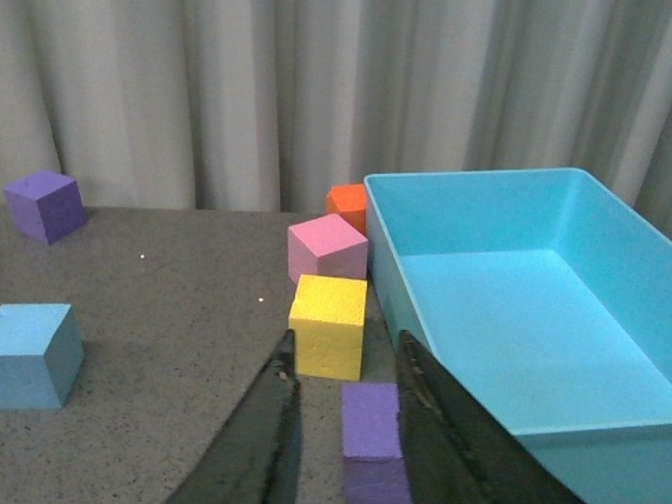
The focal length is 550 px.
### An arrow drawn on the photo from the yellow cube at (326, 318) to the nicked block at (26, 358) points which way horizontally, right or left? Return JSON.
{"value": "left"}

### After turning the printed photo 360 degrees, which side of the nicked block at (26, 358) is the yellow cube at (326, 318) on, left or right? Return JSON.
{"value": "right"}

